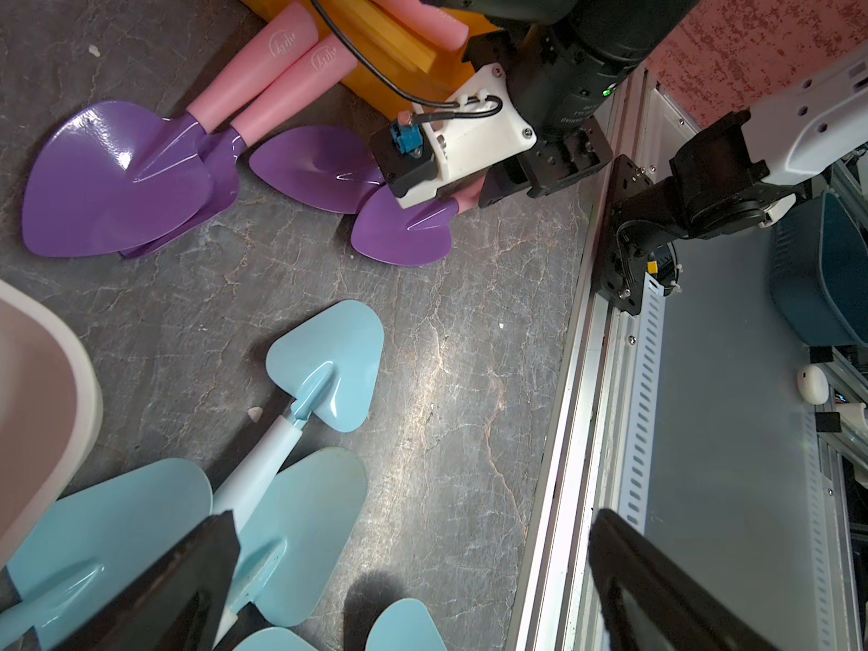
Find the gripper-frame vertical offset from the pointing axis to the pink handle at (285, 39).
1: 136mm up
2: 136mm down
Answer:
1
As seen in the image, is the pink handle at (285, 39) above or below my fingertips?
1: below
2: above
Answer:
2
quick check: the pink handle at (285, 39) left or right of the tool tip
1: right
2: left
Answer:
2
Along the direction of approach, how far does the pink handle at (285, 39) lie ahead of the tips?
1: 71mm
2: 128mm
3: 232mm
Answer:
3
